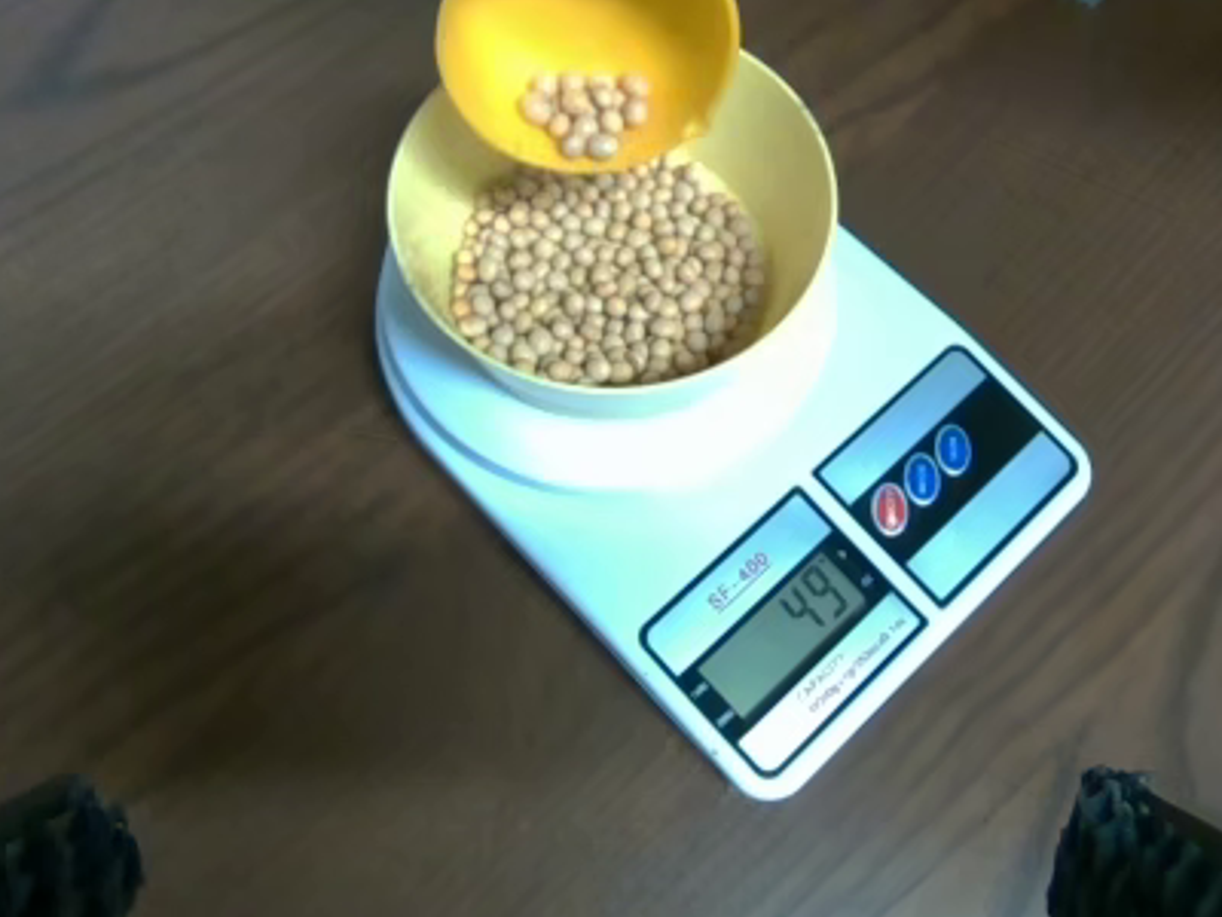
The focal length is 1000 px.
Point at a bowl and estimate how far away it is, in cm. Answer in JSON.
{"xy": [765, 154], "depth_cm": 29.0}
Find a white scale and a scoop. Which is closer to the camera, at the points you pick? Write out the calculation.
White scale: pixel (771, 533), depth ≈ 29.2 cm
Scoop: pixel (615, 7), depth ≈ 22.1 cm
Compare the depths: 22.1 < 29.2
Answer: scoop
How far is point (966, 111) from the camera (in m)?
0.376
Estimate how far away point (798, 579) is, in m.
0.290
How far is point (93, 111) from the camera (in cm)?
37.8
